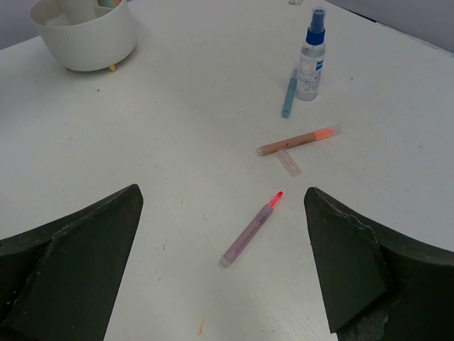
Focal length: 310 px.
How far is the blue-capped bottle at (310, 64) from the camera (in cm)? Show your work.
Real span ~ 12.9 cm
Edge pixels: (304, 100), (320, 7)
Span in the image = sqrt((320 - 304)**2 + (100 - 7)**2) = 94 px
Depth = focal length * real span / span in the image = 310 * 12.9 / 94 = 42.5 cm
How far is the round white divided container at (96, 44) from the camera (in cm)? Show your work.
Real span ~ 14.1 cm
Edge pixels: (40, 36), (133, 26)
Span in the image = sqrt((133 - 40)**2 + (36 - 26)**2) = 94 px
Depth = focal length * real span / span in the image = 310 * 14.1 / 94 = 46.5 cm
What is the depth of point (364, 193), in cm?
35.7
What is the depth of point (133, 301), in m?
0.297
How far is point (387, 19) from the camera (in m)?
0.602
